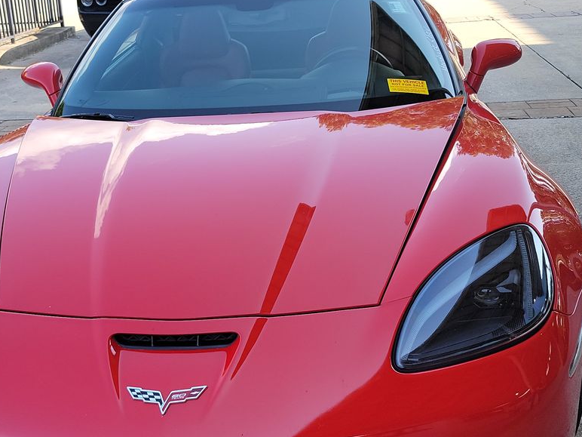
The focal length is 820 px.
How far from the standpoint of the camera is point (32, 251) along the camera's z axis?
1.93m

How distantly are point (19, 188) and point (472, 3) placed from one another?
12.8 metres

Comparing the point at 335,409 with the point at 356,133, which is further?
the point at 356,133

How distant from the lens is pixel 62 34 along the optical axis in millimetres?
13492

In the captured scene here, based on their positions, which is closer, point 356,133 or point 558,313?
point 558,313

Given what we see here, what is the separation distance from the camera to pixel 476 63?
134 inches

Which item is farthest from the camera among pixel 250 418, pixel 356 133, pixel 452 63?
pixel 452 63

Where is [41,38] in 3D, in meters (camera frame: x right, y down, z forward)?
(-3.87, -2.79, 12.69)

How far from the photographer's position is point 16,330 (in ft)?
5.71

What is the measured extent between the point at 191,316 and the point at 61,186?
2.32 ft

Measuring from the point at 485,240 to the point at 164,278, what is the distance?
733 millimetres

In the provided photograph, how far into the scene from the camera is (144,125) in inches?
103

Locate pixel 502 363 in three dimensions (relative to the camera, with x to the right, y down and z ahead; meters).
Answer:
(0.42, 0.29, 1.67)

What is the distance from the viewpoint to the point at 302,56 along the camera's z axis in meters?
3.08

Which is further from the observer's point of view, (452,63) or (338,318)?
(452,63)

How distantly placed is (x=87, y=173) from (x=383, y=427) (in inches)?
45.5

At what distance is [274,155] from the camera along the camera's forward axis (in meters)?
2.29

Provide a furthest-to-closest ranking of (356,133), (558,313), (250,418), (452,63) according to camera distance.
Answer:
(452,63)
(356,133)
(558,313)
(250,418)

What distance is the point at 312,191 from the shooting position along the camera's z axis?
6.83 feet

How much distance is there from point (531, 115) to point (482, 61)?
3.28 meters

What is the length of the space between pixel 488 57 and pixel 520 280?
176cm

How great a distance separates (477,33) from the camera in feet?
34.1

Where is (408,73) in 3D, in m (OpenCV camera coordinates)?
(0.41, -0.51, 2.94)
